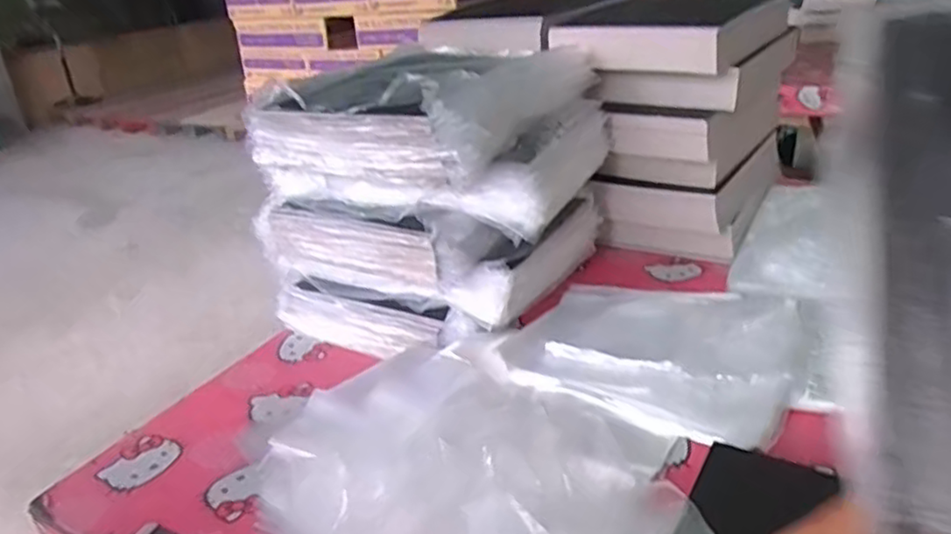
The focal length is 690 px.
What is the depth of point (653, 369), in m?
0.814
